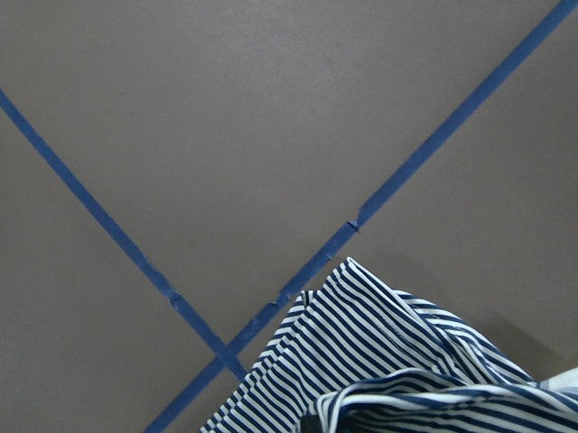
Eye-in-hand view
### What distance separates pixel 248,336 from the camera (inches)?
11.4 inches.

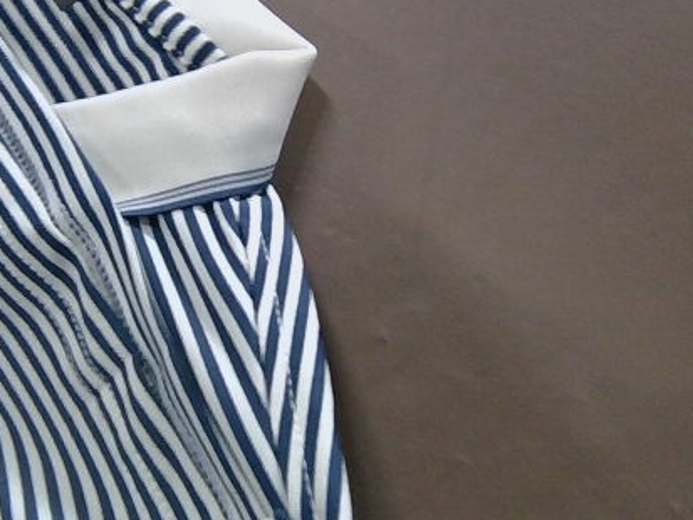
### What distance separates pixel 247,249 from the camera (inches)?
8.5 inches.

